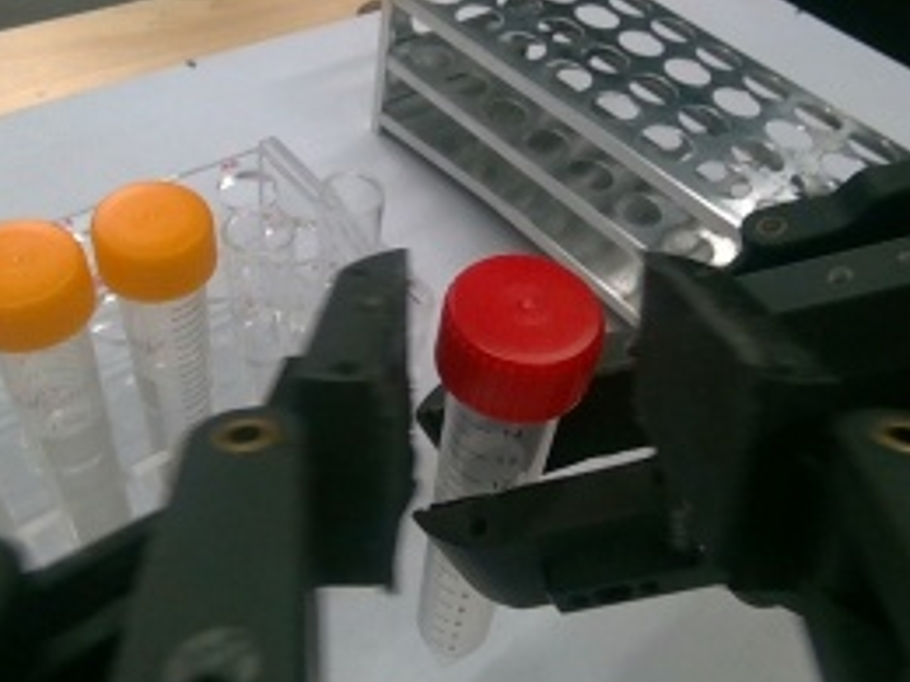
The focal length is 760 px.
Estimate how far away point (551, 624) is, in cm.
21.9
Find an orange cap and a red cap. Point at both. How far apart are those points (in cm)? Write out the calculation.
Orange cap: pixel (19, 278), depth: about 12.0 cm
Red cap: pixel (523, 313), depth: about 10.1 cm
Offset in the image plane: about 7.8 cm
Depth offset = 12.0 - 10.1 = 1.9 cm
Total distance = sqrt(offset in the image plane^2 + depth offset^2) = sqrt(7.8^2 + 1.9^2) = 8.0 cm
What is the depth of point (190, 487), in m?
0.065
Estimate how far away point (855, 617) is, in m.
0.069
